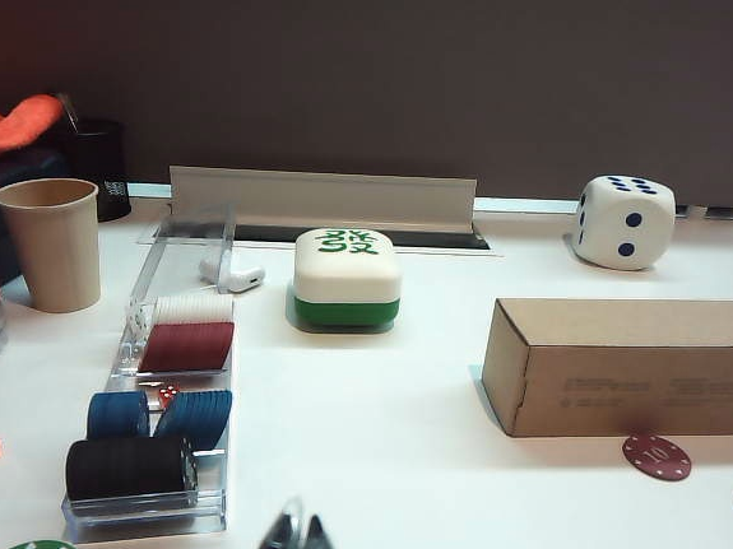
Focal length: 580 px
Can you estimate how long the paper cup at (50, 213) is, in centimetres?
Probably 10.9 cm.

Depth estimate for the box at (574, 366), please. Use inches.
Around 13.6 in.

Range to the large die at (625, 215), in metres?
Approximately 0.590 m.

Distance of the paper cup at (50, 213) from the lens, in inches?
The depth is 17.0 in.

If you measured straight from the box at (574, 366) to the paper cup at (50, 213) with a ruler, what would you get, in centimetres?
They're about 38.2 cm apart.

